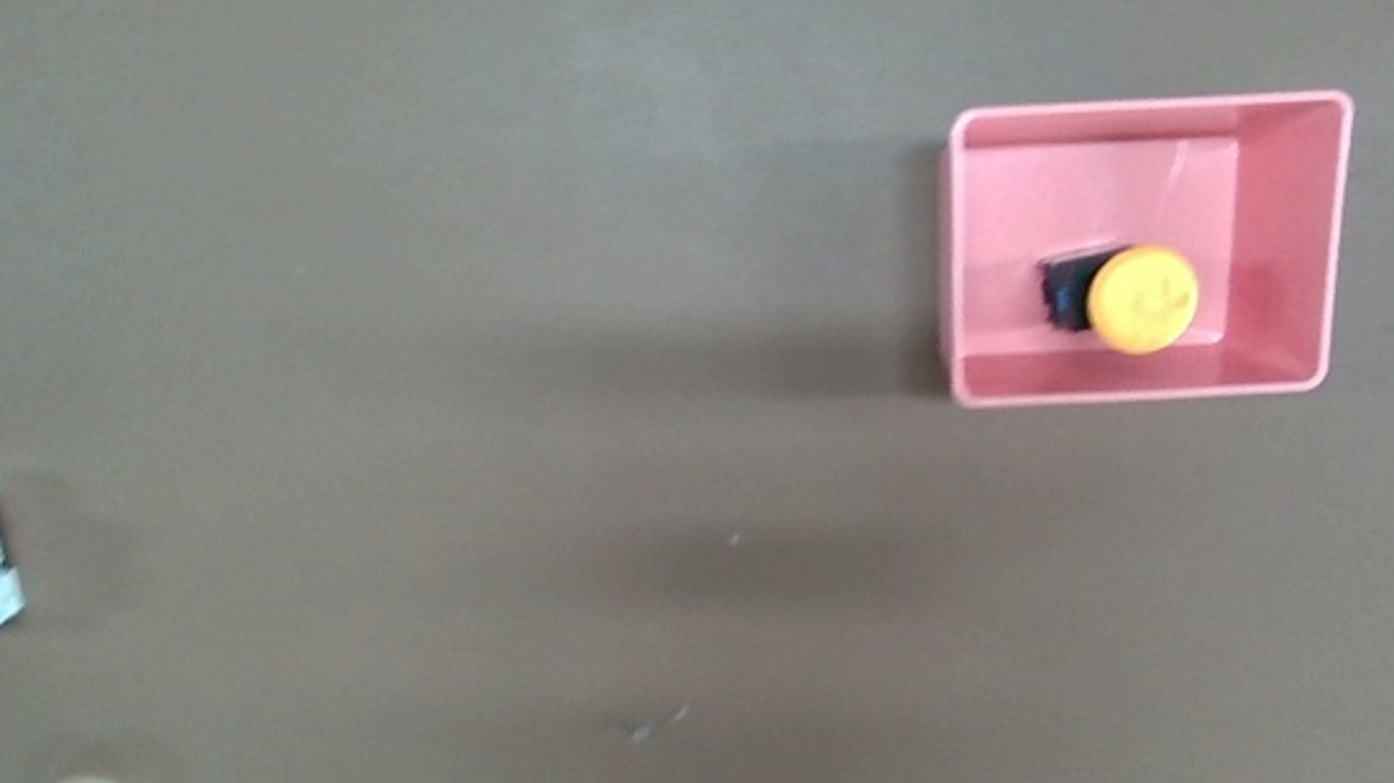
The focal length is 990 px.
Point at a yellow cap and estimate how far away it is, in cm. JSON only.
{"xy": [1142, 295], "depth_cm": 36.1}
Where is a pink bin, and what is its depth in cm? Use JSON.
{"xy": [1226, 180], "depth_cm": 42.7}
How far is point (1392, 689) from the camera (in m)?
0.490
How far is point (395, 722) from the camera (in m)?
0.496
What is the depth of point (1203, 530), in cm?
46.9
